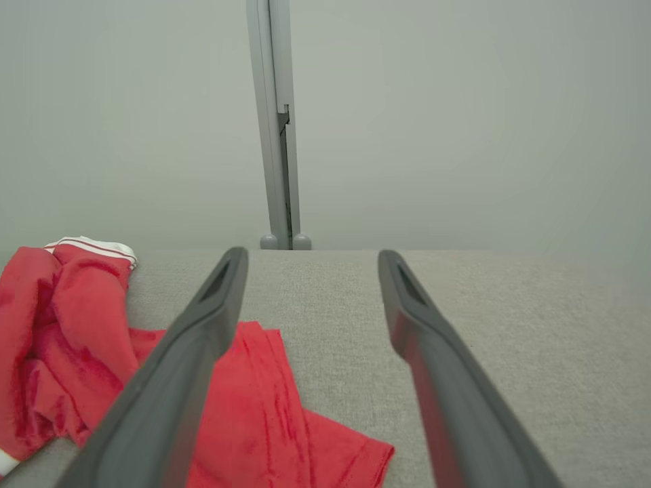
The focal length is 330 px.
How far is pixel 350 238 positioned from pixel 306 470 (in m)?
0.540

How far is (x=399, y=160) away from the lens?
24.23 inches

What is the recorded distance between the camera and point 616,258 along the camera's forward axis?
684 mm

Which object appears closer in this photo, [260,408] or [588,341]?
[260,408]

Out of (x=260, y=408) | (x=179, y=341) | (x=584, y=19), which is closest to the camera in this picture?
(x=179, y=341)

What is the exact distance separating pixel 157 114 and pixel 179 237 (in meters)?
0.256

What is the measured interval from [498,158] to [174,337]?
0.656 m

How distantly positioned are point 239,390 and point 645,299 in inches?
14.72

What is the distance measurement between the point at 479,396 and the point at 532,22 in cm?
64.4

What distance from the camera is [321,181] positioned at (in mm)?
644

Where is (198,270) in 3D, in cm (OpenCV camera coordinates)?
(-14.1, 2.9, 36.4)

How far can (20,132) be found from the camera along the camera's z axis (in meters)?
0.620

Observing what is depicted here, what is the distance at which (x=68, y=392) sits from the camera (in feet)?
0.617

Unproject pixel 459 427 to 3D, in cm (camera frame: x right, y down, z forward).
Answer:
(2.4, 3.3, 6.1)

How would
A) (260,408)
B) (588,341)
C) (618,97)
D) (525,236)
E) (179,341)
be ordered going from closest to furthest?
1. (179,341)
2. (260,408)
3. (588,341)
4. (618,97)
5. (525,236)

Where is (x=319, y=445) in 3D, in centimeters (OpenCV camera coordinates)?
(-0.4, 11.8, 19.3)

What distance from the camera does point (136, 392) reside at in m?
0.063

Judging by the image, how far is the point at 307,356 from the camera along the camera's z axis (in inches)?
9.93

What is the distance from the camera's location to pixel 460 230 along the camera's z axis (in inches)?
26.59

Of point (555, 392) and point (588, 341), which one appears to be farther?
point (588, 341)

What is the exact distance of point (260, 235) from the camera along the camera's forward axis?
707mm

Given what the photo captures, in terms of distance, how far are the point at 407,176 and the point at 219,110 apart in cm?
36.5

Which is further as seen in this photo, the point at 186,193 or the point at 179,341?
the point at 186,193
